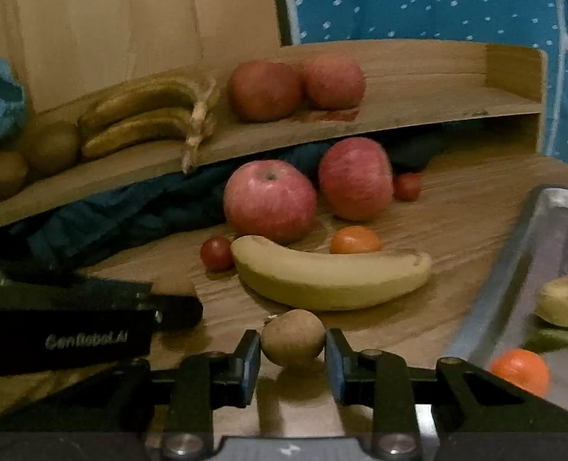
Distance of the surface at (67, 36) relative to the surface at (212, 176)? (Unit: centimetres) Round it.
25 centimeters.

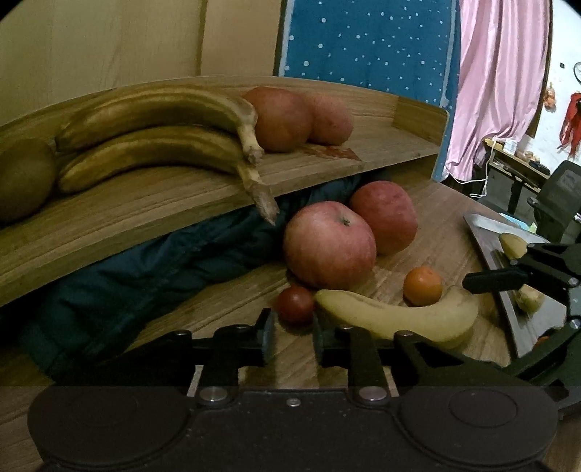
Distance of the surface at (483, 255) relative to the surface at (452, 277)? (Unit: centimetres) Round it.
6 centimeters.

